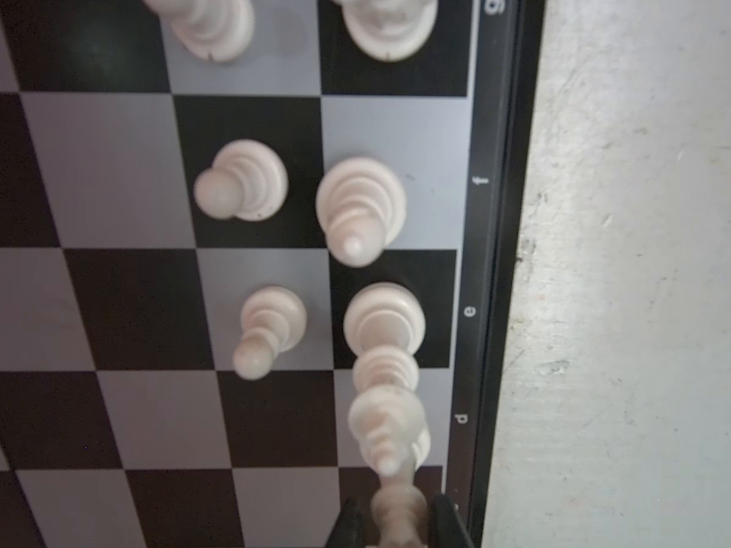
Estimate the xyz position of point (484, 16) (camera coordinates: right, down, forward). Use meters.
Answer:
(0.025, -0.049, 0.084)

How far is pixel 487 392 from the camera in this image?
11.2 centimetres

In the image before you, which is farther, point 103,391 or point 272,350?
point 103,391

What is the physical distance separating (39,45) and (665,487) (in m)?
0.221

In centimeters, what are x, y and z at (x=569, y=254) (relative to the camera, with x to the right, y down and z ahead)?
(6.0, -0.5, 11.6)

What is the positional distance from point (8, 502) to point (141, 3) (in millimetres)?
139

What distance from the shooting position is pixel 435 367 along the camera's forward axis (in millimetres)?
109

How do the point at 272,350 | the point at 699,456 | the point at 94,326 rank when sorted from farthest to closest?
the point at 699,456
the point at 94,326
the point at 272,350

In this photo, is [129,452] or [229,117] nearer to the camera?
[229,117]

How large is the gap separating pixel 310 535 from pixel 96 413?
7.3cm

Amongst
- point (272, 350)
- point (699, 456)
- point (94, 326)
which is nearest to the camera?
point (272, 350)

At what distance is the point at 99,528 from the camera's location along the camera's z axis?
0.131 metres

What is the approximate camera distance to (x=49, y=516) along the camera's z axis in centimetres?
13.0

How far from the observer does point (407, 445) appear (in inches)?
2.58

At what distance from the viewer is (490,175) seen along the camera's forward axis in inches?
3.69

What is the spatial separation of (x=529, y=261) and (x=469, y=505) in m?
0.075

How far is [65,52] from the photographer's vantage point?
0.296 ft

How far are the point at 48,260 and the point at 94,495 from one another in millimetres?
70

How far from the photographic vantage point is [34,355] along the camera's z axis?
4.42 inches

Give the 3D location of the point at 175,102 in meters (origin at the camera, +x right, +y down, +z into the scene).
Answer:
(-0.040, -0.034, 0.092)

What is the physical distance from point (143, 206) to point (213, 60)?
35 millimetres

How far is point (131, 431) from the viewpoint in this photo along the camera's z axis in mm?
119
